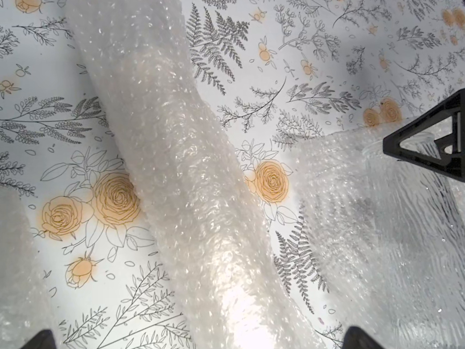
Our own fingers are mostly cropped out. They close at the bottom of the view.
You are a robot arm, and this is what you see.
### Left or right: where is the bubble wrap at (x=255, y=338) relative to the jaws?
Confirmed: right.

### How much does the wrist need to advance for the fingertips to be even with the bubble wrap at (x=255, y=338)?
I'd say 5.9 cm.

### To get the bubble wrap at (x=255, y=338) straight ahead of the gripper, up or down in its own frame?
It's down.

